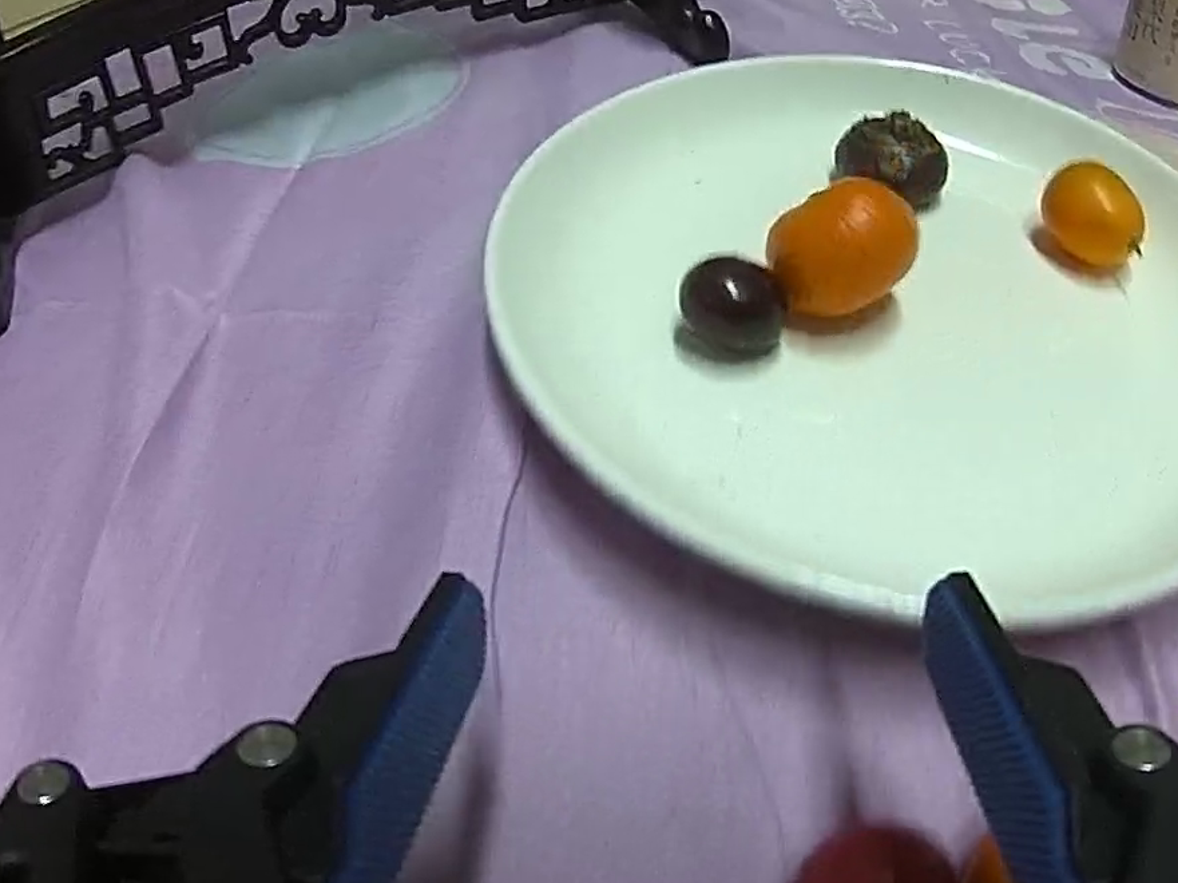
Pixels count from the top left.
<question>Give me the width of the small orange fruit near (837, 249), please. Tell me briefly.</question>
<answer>Somewhere near 4.5 centimeters.</answer>
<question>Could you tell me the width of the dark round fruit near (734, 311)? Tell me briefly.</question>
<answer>Approximately 3.0 centimeters.</answer>
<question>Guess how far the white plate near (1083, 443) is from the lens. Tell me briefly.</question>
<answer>Maybe 21.6 centimeters.</answer>
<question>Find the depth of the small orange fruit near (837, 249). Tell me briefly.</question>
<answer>About 22.5 centimeters.</answer>
